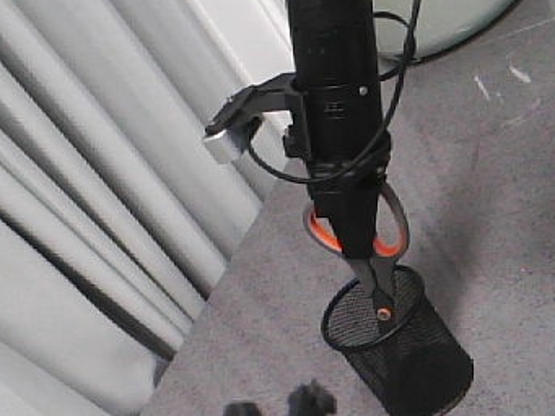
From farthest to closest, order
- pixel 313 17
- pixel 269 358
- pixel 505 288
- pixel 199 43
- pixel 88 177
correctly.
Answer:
pixel 199 43 > pixel 88 177 > pixel 269 358 > pixel 505 288 > pixel 313 17

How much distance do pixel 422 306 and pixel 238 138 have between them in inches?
7.62

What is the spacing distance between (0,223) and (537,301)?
52.1 cm

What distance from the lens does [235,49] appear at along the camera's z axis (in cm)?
112.6

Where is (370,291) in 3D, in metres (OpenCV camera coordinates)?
(0.071, 0.064, 0.612)

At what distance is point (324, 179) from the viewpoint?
54.0cm

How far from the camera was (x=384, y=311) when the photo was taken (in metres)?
0.611

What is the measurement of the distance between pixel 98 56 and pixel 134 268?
254mm

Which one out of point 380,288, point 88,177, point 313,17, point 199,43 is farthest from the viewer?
point 199,43

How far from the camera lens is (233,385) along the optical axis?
0.813 meters

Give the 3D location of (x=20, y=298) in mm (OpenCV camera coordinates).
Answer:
(-265, 93, 826)

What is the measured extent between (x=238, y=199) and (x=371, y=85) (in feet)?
1.926

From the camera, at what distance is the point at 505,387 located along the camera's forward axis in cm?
61.9

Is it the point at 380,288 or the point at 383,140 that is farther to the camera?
the point at 380,288

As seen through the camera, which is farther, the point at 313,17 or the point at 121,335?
the point at 121,335

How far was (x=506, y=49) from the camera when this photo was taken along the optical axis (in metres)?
1.050

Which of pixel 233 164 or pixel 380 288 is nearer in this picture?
pixel 380 288

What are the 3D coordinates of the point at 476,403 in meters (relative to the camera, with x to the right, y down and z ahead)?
(0.154, 0.153, 0.622)

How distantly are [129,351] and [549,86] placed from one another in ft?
1.859

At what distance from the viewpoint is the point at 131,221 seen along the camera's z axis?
36.93 inches

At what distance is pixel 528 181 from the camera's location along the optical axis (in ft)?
2.633

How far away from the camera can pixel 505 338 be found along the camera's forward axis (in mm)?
658

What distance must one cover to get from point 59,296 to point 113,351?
0.095 m
